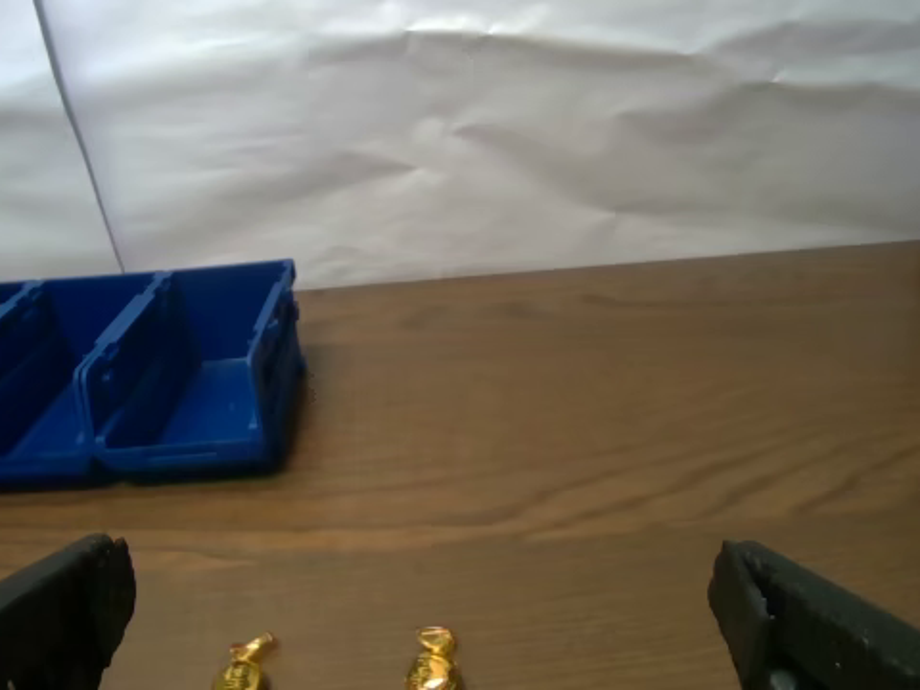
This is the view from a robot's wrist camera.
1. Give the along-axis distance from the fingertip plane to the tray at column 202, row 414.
289 millimetres.
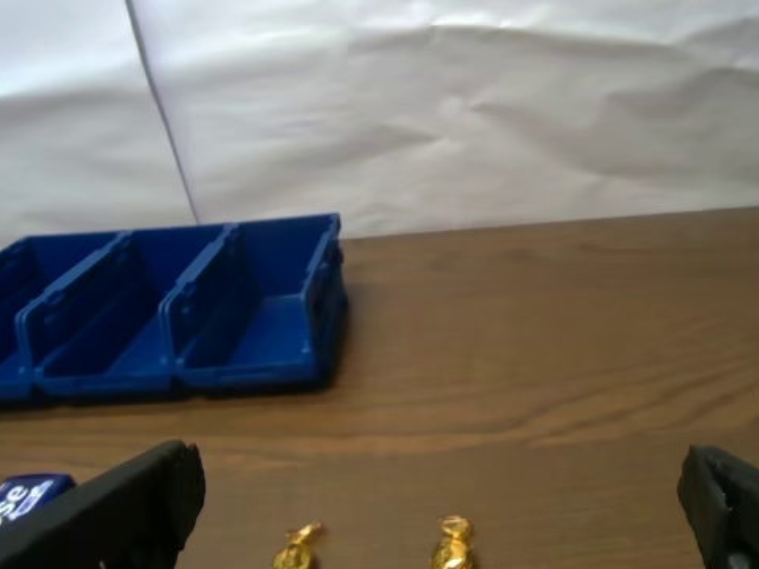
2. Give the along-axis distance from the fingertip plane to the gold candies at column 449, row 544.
98 millimetres.
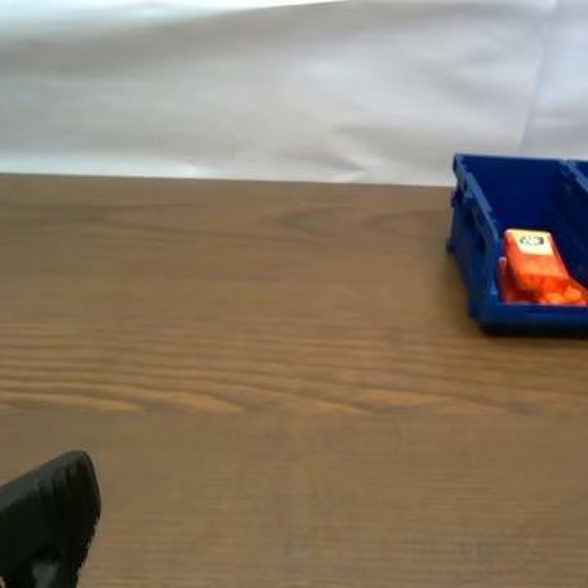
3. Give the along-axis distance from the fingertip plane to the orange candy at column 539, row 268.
285 millimetres.
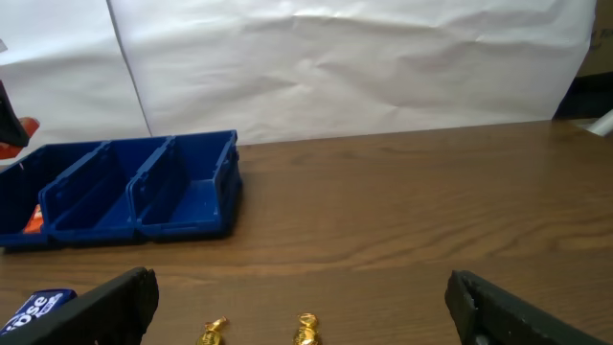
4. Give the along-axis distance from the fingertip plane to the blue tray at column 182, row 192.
321 millimetres.
